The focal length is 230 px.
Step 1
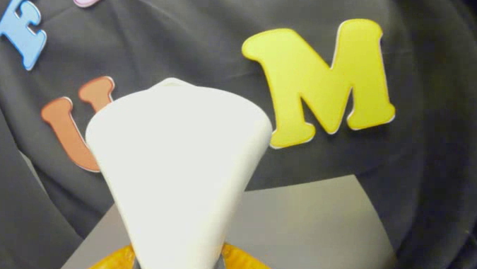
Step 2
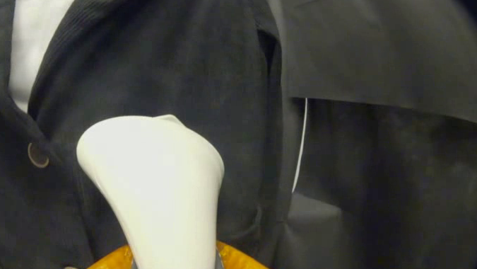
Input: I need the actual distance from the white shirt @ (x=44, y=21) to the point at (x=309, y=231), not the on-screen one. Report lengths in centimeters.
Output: Roughly 100.4 centimeters.
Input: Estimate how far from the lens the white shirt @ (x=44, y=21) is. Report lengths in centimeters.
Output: The white shirt @ (x=44, y=21) sits about 10.3 centimeters away.
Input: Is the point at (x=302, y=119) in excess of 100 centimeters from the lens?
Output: no
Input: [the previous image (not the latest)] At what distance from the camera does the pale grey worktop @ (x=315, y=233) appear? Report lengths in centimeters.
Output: I'd estimate 28.0 centimeters.
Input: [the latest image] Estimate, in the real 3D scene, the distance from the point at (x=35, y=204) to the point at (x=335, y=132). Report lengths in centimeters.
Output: Best guess: 81.1 centimeters.
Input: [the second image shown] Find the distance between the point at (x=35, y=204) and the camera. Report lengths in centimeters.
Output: Depth: 11.3 centimeters.
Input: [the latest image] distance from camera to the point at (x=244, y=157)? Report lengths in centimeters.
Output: It's about 18.4 centimeters away.
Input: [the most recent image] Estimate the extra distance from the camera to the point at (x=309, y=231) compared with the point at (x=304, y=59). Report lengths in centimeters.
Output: About 12.9 centimeters.
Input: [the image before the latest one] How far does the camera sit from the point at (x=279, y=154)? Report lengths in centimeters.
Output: 57.6 centimeters from the camera.
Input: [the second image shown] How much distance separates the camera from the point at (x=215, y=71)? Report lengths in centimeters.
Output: Roughly 17.0 centimeters from the viewpoint.
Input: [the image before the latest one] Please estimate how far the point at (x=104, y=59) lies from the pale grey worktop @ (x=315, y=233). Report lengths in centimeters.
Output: Just about 61.6 centimeters.
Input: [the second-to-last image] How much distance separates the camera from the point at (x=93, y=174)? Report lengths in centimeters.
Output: Maybe 61.2 centimeters.
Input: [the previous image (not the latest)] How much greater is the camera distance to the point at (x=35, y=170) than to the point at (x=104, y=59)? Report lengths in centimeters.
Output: Something like 8.0 centimeters.
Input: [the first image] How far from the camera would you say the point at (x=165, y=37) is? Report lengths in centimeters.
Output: The camera is 47.0 centimeters from the point at (x=165, y=37).
